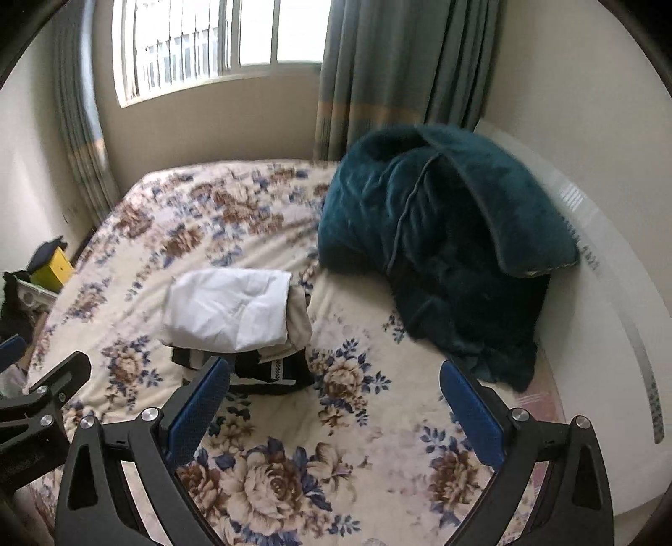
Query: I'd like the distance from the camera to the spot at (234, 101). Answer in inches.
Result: 46 inches
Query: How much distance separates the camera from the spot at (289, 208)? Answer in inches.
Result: 40 inches
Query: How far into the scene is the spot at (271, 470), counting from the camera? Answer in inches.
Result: 18 inches
